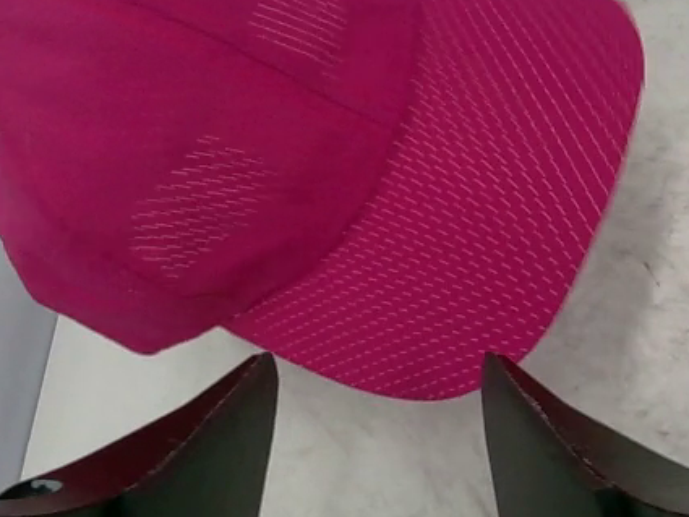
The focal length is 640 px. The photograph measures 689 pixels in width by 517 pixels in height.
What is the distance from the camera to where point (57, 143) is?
7.68 inches

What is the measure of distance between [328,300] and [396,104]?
68mm

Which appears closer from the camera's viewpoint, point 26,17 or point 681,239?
point 26,17

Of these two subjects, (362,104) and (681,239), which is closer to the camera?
(362,104)

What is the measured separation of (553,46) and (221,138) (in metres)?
0.106

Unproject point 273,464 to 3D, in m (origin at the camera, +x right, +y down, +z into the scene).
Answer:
(-0.046, 0.133, 0.406)

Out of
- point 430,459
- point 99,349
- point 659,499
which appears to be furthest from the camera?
point 99,349

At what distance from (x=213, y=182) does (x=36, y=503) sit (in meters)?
0.138

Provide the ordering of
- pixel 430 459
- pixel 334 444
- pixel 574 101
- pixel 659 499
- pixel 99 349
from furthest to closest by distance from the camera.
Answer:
pixel 99 349, pixel 334 444, pixel 430 459, pixel 574 101, pixel 659 499

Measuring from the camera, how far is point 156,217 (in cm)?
19.9

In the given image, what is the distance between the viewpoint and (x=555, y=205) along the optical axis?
0.612ft

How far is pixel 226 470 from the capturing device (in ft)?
0.342

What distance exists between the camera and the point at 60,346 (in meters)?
0.563

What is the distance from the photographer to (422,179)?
0.204 m

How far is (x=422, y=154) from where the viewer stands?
0.672 feet

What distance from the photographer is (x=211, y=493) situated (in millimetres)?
97

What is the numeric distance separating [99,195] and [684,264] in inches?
9.98

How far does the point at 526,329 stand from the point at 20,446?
0.546m

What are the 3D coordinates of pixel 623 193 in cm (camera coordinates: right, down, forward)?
(14.1, -3.3, 31.4)

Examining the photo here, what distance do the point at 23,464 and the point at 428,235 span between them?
52.6 cm

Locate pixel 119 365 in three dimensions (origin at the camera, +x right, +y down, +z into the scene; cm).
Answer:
(-17.8, 8.5, 51.1)

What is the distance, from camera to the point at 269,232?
8.03 inches

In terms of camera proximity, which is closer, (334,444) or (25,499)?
(25,499)
